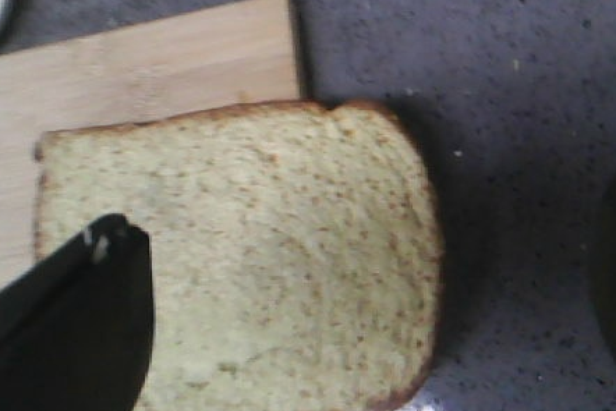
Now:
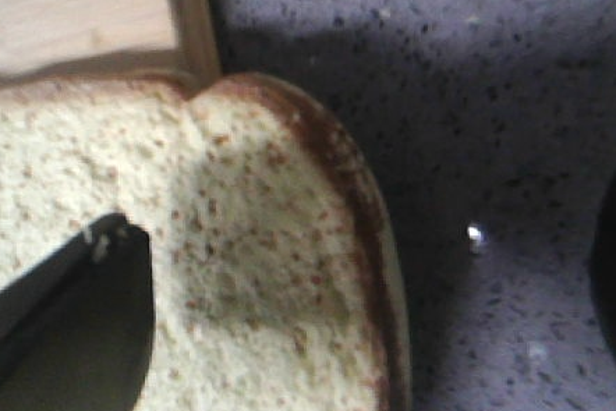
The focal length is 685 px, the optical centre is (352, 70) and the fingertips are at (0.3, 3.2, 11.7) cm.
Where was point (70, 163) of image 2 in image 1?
[244, 153]
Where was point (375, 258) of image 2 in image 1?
[437, 191]
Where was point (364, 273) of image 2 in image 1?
[433, 196]
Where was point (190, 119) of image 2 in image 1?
[331, 120]
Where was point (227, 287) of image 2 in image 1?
[348, 215]
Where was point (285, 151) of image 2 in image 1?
[387, 136]
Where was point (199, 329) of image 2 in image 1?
[328, 243]
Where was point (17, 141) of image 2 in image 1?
[205, 143]
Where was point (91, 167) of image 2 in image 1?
[259, 154]
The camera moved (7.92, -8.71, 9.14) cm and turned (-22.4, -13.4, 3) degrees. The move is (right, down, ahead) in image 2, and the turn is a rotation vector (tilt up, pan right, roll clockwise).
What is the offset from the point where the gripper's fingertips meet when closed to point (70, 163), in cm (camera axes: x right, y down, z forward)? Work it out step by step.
In image 1: (244, 153)
Lens distortion: small
Without the rotation = (244, 153) rotated by (22.4, 13.4, -3) degrees = (404, -119)
Disparity in x = 404 - 70 = 334 px
Pixels from centre = 404 - 352 = 52 px
Depth = (focal length · move right - pixels from centre · move ahead) / disparity = (685 · 7.92 - 52 · 9.14) / 334 = (5425.2 - 475.28) / 334 = 4949.92 / 334 = 14.8 cm
Right of the camera = (x - centre x) · depth / focal length = (70 - 352) · 14.8 / 685 = -6.1 cm
Down from the camera = (y - centre y) · depth / focal length = (163 - 70) · 14.8 / 685 = 2.0 cm
Offset = (right, down, depth) - fingertips = (-6.1, 2.0, 14.8) - (0.3, 3.2, 11.7) = (-6.4, -1.2, 3.1) cm
Would the fingertips close on that exact spot? no
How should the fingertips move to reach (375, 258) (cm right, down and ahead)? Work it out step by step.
In image 1: (437, 191)
Lens distortion: small
Without the rotation = (437, 191) rotated by (22.4, 13.4, -3) degrees = (611, -92)
Disparity in y = -92 - 258 = -350 px
Pixels from centre = -92 - 70 = -162 px
Depth = (focal length · move down - pixels from centre · move ahead) / disparity = (685 · (-8.71) - (-162) · 9.14) / (-350) = (-5966.35 - (-1480.68)) / (-350) = -4485.67 / (-350) = 12.8 cm
Right of the camera = (x - centre x) · depth / focal length = (375 - 352) · 12.8 / 685 = 0.4 cm
Down from the camera = (y - centre y) · depth / focal length = (258 - 70) · 12.8 / 685 = 3.5 cm
Offset = (right, down, depth) - fingertips = (0.4, 3.5, 12.8) - (0.3, 3.2, 11.7) = (0.1, 0.3, 1.1) cm
Would the fingertips close on that exact spot? maybe
